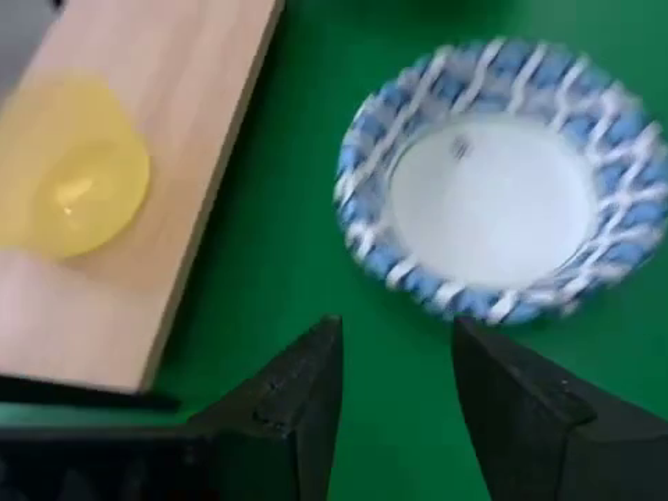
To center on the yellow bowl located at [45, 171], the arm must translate left.
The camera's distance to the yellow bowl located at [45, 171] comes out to 30.7 cm.
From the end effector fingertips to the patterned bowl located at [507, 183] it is 22.3 cm.
